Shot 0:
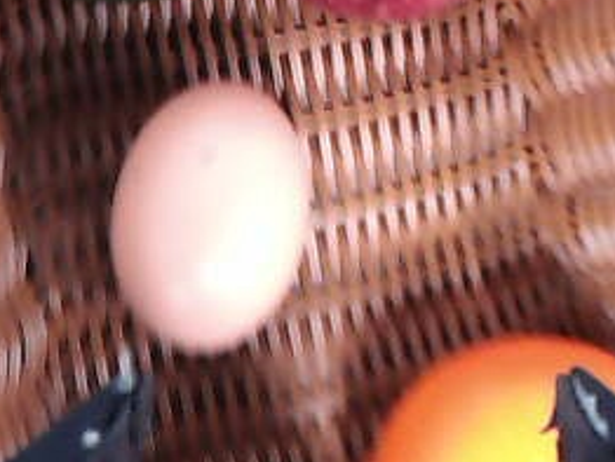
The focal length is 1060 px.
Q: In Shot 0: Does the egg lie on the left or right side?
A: Left
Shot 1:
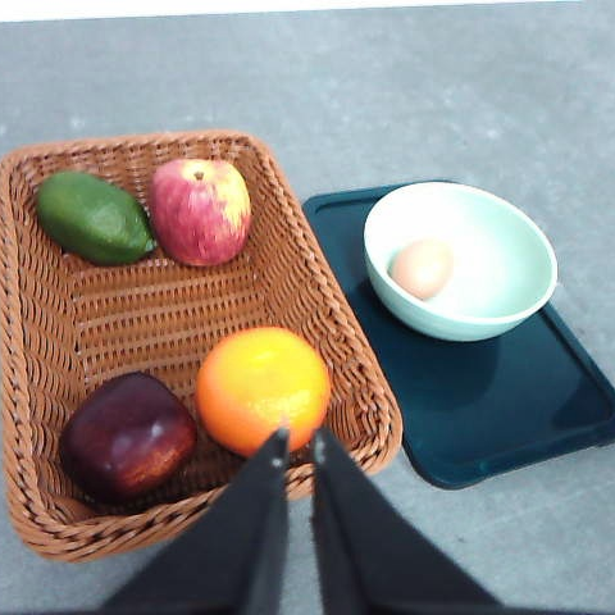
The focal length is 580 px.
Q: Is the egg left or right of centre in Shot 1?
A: Right
